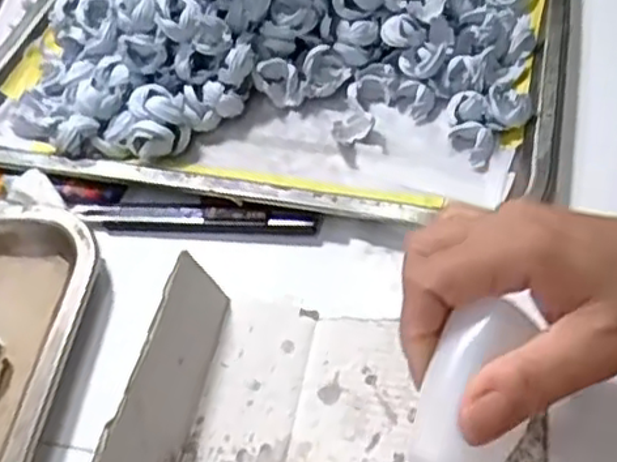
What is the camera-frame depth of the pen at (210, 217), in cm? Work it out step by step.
Edges: (76, 214), (319, 220)
Physical span across the line of sight ≈ 13.0 cm
Span in the image = √((319 - 76)² + (220 - 214)²) = 243 px
Focal length ≈ 780 px
Depth = focal length · physical span / span in the image = 780 · 13.0 / 243 = 41.7 cm
